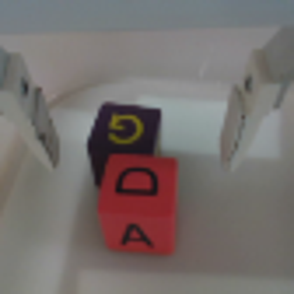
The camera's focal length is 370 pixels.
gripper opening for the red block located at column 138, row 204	3.3 cm
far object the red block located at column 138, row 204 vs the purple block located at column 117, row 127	the purple block
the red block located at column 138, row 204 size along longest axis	4.6 cm
